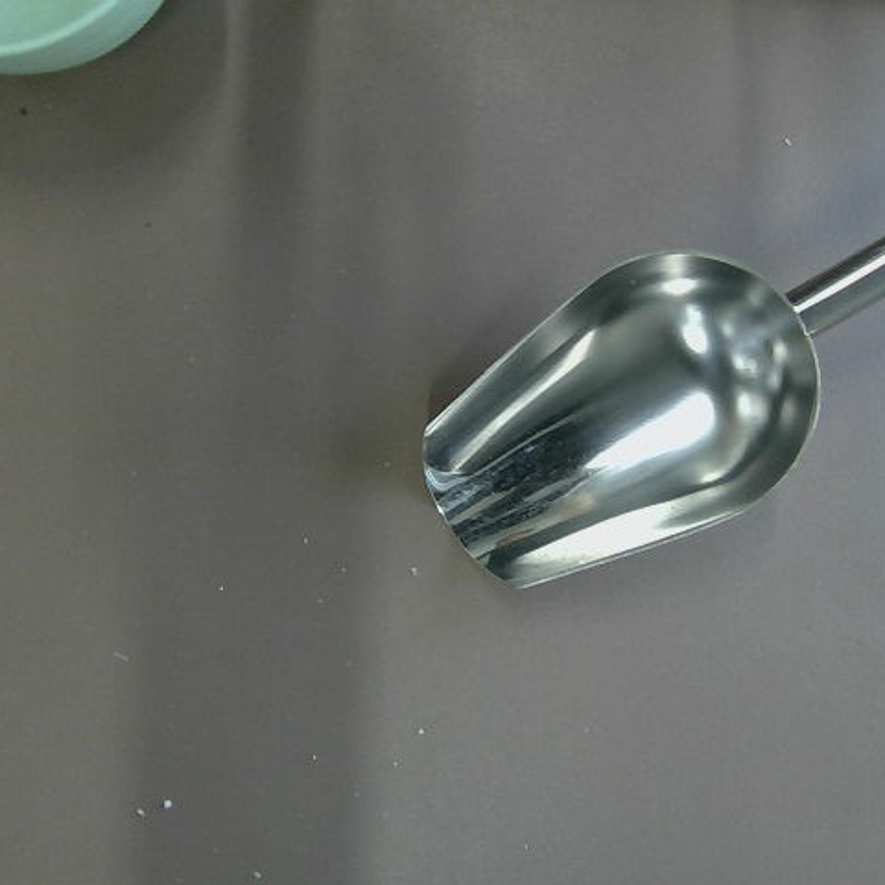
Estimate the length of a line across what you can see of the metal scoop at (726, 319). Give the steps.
Real span ≈ 7.8 cm
Endpoints: (676, 253), (810, 431)
Span in pixels = sqrt((810 - 676)^2 + (431 - 253)^2) = 223 px
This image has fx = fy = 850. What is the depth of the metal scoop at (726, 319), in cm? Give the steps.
Depth = focal length * real span / span in pixels = 850 * 7.8 / 223 = 29.7 cm
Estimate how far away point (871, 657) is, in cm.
34.0
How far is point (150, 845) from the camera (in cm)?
33.3
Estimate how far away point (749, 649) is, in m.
0.34
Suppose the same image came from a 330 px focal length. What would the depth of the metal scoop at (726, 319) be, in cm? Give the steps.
Depth = focal length * real span / span in pixels = 330 * 7.8 / 223 = 11.5 cm
